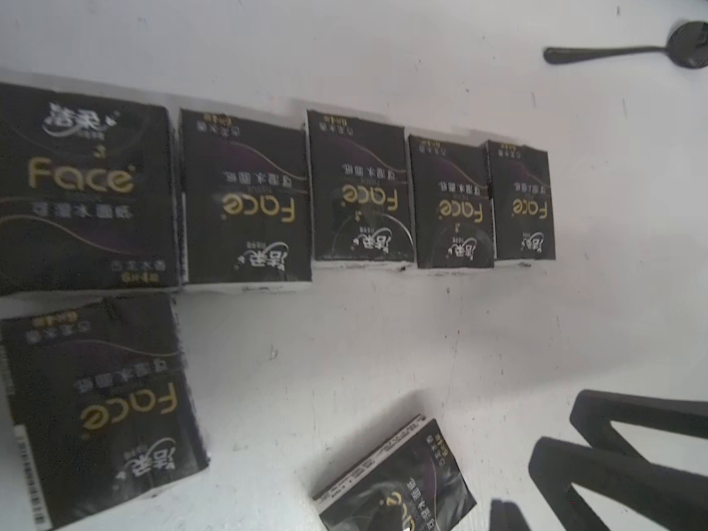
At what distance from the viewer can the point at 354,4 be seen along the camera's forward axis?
0.228 metres

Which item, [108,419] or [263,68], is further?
[263,68]

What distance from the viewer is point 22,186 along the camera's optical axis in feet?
0.494

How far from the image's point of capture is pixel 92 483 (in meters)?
0.148

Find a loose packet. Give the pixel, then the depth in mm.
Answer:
(398, 485), 186 mm

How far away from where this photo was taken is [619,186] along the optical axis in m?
0.308

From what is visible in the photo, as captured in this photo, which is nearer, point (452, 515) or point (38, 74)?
point (38, 74)

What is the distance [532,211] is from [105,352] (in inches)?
8.35

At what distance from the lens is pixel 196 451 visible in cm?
16.1

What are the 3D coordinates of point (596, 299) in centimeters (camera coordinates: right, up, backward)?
(17.8, -2.3, -28.4)

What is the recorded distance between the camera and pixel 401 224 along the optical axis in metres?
0.200

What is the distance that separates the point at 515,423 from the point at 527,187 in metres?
0.133

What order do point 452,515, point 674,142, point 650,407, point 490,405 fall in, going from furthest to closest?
point 674,142 → point 490,405 → point 452,515 → point 650,407

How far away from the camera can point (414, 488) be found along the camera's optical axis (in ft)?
0.618

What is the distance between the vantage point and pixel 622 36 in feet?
1.078

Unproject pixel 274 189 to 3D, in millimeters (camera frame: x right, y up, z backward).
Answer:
(-31, 29, -179)

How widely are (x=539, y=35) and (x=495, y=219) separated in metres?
0.156

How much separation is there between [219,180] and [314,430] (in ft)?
0.365
